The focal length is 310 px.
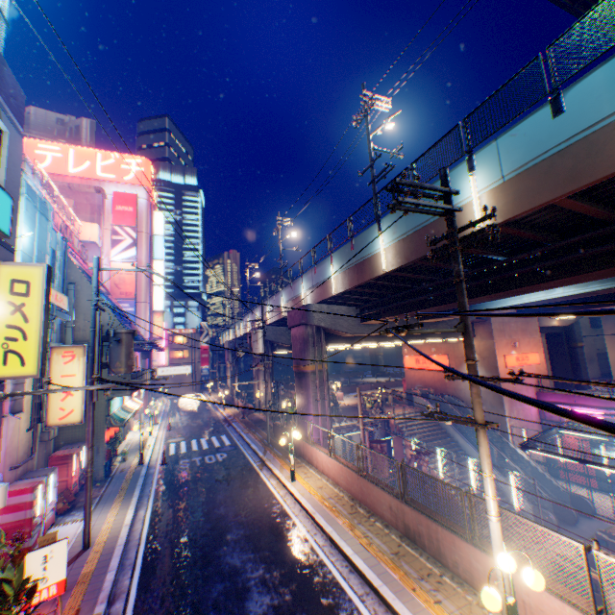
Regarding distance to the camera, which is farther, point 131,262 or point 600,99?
point 131,262

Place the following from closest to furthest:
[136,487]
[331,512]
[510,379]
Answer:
[510,379]
[331,512]
[136,487]

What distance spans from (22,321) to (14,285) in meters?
0.81

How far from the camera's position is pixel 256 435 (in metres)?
23.3

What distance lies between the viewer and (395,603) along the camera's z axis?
711cm

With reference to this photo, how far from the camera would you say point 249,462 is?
710 inches

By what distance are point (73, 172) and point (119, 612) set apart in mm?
44503

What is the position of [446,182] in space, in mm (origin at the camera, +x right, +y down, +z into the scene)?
(3274, -2957, 7250)

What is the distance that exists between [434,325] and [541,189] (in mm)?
18108

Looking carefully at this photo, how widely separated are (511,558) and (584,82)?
10250 millimetres

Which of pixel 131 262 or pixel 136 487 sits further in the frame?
pixel 131 262

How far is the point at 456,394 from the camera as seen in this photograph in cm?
3044

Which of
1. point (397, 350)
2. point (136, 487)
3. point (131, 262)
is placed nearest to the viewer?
point (136, 487)

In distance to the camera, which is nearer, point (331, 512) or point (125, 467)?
point (331, 512)

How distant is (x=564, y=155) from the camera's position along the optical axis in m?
7.62

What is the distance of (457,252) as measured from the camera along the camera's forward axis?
6.99 metres

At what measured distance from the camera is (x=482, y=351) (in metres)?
27.8

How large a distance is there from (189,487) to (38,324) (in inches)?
463

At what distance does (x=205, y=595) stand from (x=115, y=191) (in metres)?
42.3

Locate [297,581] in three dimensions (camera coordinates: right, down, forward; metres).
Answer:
(-0.27, 7.41, 8.30)

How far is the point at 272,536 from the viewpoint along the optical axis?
34.3ft

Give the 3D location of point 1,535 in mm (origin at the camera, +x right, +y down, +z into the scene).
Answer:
(-5315, 3963, 5340)

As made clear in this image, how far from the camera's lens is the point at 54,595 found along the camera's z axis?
7379 millimetres
